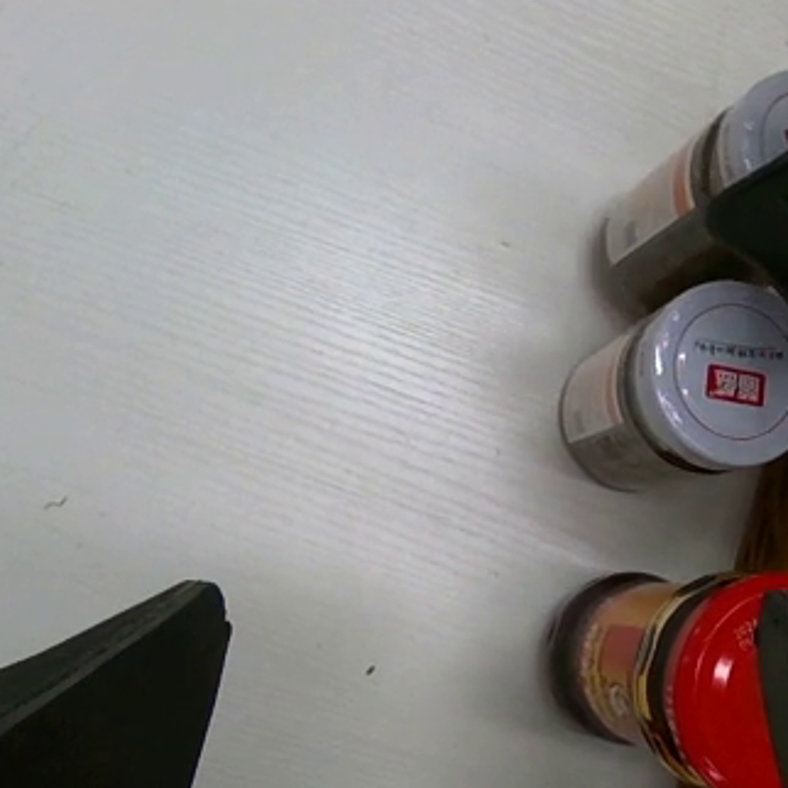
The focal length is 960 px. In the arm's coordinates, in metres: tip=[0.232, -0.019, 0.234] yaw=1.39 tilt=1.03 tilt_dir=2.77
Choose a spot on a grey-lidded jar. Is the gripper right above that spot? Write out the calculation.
Grey-lidded jar: pixel (710, 387)
Spot straight below the gripper: (335, 610)
Gap right in the picture ≈ 0.106 m
Gap up in the picture ≈ 0.070 m
Picture right, in the arm's axes = (cos(yaw), sin(yaw)) = (cos(1.39), sin(1.39)) = (0.180, 0.984)
Picture up, in the arm's axes = (-sin(yaw), cos(yaw)) = (-0.984, 0.180)
Move = gap right × picture right + gap up × picture up = 0.106 × (0.180, 0.984) + 0.070 × (-0.984, 0.180) = (-0.050, 0.117) m
Target = tip + move = (0.232, -0.019) + (-0.050, 0.117) = (0.182, 0.098) m
Distance to move = √((-0.050)² + 0.117²) = 0.127 m
Lined up (within 0.02 m)? 0.127 ≥ 0.02, so no
